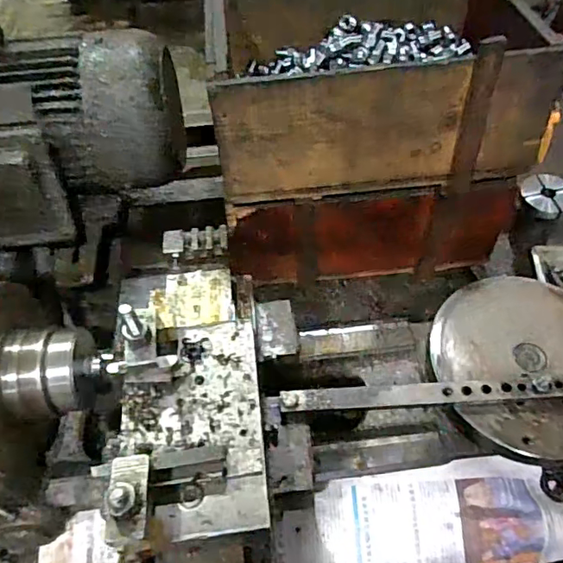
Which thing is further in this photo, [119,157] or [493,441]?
[119,157]

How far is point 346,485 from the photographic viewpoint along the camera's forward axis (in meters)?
0.551

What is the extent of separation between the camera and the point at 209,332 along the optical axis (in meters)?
0.484

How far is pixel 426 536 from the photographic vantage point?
53.8 centimetres

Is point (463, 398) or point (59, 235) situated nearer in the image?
point (463, 398)

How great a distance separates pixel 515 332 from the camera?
20.79 inches

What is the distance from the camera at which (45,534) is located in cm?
47.7

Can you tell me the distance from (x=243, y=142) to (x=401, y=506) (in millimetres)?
403

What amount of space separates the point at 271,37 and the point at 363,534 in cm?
58.8

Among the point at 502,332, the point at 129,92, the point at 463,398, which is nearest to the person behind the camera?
the point at 463,398

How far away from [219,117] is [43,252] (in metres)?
0.312

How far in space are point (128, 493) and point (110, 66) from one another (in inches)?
18.16

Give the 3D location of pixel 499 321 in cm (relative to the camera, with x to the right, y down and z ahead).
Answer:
(22.1, 4.1, 53.5)

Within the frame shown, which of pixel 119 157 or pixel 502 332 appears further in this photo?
pixel 119 157

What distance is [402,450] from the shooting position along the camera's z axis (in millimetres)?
484

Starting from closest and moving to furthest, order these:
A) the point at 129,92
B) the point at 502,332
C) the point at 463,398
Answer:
the point at 463,398, the point at 502,332, the point at 129,92

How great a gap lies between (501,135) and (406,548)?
442 millimetres

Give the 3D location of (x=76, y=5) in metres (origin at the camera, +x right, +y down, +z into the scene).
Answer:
(-0.500, -0.673, 1.293)

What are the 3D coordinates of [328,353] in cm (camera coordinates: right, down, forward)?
(5.0, 7.6, 56.2)

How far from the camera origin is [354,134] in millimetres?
544

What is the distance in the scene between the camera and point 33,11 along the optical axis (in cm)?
127.7

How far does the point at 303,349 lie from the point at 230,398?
0.138 metres

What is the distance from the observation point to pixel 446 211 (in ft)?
2.123
